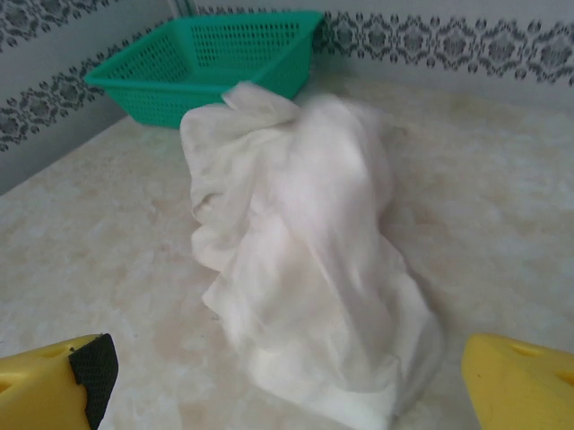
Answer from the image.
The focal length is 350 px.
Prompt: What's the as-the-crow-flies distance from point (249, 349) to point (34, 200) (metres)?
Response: ~0.473 m.

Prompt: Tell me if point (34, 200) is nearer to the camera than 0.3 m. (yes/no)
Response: No.

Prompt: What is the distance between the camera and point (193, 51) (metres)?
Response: ~0.744 m.

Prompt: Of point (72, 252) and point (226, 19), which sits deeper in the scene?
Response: Point (226, 19).

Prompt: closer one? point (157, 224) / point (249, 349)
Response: Point (249, 349).

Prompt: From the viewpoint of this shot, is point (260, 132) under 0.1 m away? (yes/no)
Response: No.

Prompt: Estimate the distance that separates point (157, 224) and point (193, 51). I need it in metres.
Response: ~0.462 m.

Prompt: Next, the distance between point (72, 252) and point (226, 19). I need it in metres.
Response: ~0.497 m.

